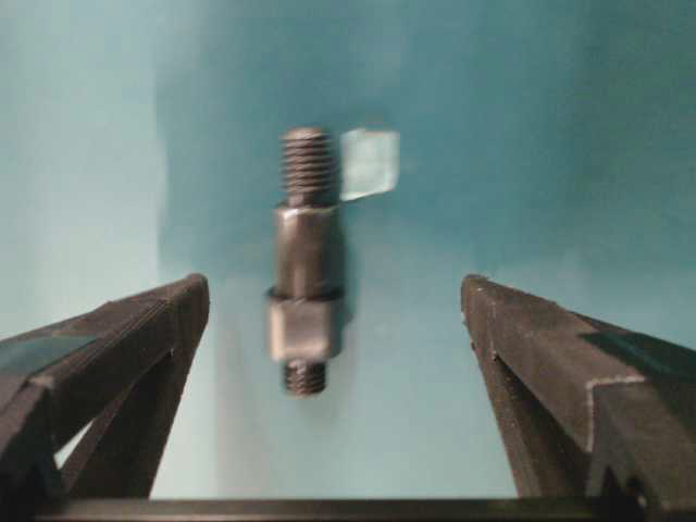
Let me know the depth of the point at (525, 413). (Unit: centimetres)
Maybe 12.6 cm.
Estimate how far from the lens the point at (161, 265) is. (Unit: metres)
The depth is 0.180 m.
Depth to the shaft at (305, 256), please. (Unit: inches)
Approximately 6.5 in.
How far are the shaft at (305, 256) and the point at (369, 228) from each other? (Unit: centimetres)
2.1 cm
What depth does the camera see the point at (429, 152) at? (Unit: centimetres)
The depth is 17.1 cm.
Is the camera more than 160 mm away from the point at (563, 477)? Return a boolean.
False
